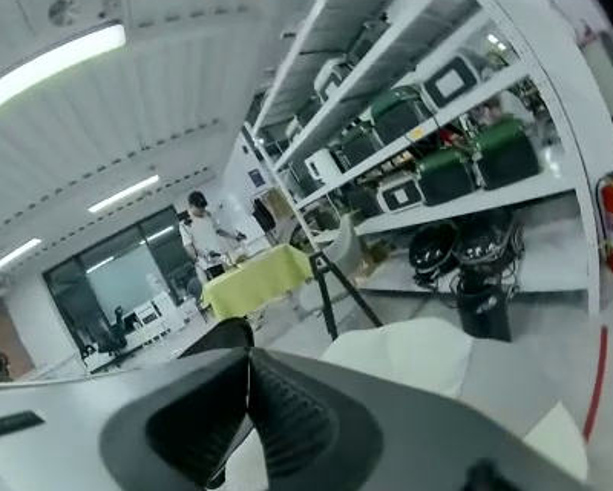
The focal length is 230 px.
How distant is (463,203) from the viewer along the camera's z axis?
109.6cm

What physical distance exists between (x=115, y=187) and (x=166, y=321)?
2704mm

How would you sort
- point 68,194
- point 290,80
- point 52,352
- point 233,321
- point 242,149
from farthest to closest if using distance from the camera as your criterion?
point 242,149 > point 52,352 > point 68,194 > point 290,80 > point 233,321

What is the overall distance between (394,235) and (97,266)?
16.961 ft

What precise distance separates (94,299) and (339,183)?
506.4 centimetres

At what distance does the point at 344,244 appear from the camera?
4.611ft

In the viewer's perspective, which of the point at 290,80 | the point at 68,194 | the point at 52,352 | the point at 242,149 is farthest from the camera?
the point at 242,149

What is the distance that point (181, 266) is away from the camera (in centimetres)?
435.2

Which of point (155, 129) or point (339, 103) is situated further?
point (155, 129)

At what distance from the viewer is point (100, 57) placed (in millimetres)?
1010

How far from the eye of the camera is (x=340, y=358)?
2.278ft

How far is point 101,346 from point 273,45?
574.9 cm

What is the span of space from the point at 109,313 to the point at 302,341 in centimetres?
413.2

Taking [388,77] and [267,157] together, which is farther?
[267,157]

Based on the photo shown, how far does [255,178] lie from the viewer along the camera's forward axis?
5.605 meters

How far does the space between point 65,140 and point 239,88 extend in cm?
224.8

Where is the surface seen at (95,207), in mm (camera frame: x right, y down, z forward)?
(-3134, -570, 2575)

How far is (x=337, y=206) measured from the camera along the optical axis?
2007mm

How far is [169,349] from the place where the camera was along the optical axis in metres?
3.252

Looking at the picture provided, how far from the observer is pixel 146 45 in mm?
1187

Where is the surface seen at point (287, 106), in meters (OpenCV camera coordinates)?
(-0.132, -1.293, 1.984)

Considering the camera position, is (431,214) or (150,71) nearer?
(431,214)

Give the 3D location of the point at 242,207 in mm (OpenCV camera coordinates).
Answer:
(-1470, -888, 5272)
